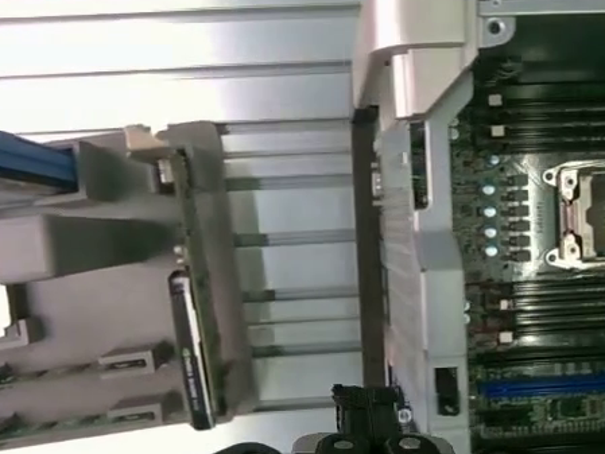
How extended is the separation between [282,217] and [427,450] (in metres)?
0.287

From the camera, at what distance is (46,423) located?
37.5cm

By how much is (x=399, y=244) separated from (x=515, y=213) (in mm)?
129

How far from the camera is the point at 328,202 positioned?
1.255 ft

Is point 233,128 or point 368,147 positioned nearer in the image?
point 368,147

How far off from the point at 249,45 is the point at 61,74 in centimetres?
13.5

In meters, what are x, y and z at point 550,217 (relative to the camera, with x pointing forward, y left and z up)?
(0.355, -0.171, 0.007)

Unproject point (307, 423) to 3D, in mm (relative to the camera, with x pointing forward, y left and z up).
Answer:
(381, -4, -143)

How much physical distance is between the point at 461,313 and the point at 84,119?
0.994ft

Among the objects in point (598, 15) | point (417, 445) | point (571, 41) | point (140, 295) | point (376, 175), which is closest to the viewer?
point (417, 445)

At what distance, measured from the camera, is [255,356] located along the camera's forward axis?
385 millimetres

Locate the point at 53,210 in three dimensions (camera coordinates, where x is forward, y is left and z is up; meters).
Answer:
(0.377, 0.171, 0.011)

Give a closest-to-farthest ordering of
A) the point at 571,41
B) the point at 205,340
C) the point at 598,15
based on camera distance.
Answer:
the point at 598,15, the point at 571,41, the point at 205,340

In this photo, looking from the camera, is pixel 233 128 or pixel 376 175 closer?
pixel 376 175

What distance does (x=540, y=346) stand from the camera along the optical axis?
355mm

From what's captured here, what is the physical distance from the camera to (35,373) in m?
0.375

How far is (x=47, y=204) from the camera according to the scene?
0.342 m

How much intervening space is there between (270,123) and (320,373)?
7.24 inches

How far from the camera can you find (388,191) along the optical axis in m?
0.303

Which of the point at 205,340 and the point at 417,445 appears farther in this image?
the point at 205,340

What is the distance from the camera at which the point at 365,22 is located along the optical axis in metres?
0.228

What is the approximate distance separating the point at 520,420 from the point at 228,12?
35.5cm

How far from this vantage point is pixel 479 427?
0.358 m
